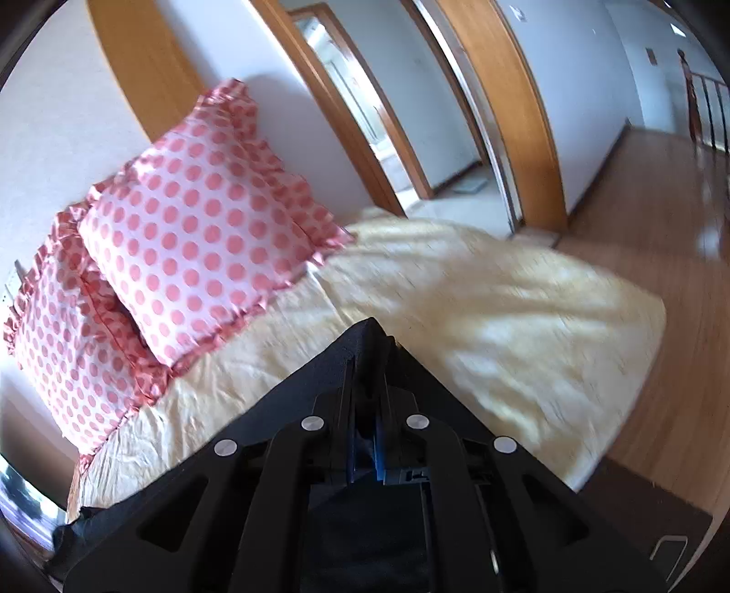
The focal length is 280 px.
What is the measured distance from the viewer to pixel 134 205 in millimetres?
332

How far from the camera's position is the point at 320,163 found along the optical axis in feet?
1.860

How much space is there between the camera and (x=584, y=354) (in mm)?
144

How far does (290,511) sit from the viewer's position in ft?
0.150

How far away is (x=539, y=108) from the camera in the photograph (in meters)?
0.846

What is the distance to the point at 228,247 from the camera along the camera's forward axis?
15.31 inches

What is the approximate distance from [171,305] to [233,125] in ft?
1.110

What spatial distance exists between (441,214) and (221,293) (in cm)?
184.6

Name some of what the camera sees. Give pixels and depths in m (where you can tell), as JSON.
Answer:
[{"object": "bed", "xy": [525, 292], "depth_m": 0.209}, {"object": "doorway", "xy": [365, 114], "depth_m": 2.075}, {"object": "wooden floor", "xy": [662, 192]}]

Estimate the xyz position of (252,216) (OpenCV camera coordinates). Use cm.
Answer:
(-17.3, -12.4, 39.9)

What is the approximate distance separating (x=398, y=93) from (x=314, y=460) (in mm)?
2411

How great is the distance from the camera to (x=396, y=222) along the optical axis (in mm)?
404

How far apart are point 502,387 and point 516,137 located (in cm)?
136.8

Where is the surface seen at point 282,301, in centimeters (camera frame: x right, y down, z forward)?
(-12.3, 0.7, 41.4)

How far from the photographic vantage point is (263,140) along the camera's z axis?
0.458 metres

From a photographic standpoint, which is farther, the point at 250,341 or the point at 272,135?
the point at 272,135

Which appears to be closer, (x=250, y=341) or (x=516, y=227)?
(x=250, y=341)

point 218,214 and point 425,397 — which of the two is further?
point 218,214
